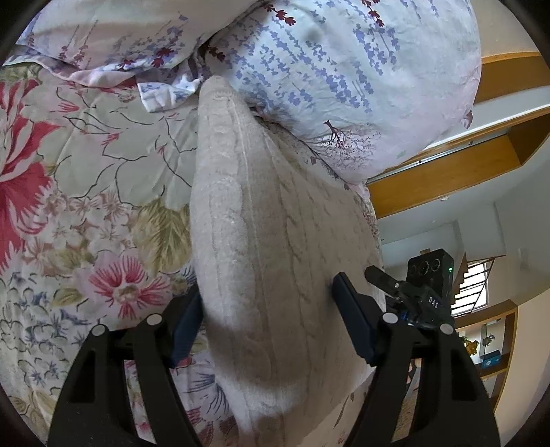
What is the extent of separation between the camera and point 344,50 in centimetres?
13.7

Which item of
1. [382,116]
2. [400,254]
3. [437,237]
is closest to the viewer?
[382,116]

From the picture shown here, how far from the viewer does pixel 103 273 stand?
72 mm

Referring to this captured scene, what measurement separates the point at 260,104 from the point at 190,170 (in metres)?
0.108

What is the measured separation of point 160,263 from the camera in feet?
0.319

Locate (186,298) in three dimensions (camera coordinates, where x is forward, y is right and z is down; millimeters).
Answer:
(87, -40, 34)

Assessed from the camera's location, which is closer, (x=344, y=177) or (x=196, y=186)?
(x=196, y=186)

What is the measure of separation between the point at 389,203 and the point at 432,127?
4.523 feet

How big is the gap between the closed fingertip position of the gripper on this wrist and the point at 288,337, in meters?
0.045

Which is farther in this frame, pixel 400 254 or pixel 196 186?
pixel 400 254

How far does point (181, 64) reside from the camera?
0.376ft

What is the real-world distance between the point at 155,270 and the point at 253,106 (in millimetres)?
174

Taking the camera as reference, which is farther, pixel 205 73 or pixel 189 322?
pixel 205 73

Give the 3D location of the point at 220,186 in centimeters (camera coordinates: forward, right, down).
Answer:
(9.5, -2.5, -1.8)

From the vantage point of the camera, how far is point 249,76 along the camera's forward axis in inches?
5.98

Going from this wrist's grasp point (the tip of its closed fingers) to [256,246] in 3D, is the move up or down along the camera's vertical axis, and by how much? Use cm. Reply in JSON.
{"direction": "up", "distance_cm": 2.5}

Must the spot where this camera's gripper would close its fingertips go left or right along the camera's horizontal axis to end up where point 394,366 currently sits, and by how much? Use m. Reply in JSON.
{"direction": "right", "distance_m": 0.039}

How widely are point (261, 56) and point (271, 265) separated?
166 millimetres

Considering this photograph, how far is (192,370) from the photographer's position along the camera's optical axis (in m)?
0.088

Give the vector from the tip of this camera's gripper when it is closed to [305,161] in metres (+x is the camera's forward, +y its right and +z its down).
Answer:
(0.149, 0.043, -0.121)

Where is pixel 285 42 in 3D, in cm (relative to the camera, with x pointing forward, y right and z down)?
(12.8, 1.0, -15.3)

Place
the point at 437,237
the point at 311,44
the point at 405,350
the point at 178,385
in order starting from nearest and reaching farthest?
the point at 405,350 < the point at 178,385 < the point at 311,44 < the point at 437,237

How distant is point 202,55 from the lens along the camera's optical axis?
0.131 m

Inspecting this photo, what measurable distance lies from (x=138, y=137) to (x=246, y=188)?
0.077 m

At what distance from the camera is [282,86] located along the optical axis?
16.7 cm

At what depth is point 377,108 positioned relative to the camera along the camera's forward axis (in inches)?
7.96

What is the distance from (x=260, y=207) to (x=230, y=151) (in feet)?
0.108
